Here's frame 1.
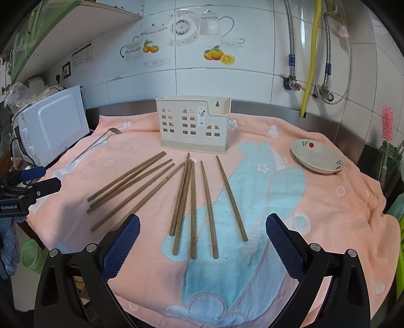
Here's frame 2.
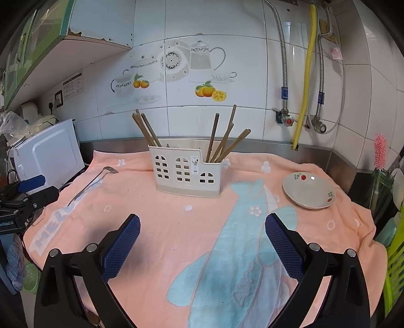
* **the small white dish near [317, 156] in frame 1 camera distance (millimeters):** 386
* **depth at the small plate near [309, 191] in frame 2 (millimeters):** 406
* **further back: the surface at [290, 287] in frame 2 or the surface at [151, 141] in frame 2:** surface at [151, 141] in frame 2
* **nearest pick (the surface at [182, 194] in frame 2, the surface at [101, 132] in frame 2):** surface at [182, 194] in frame 2
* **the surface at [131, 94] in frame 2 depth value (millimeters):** 475
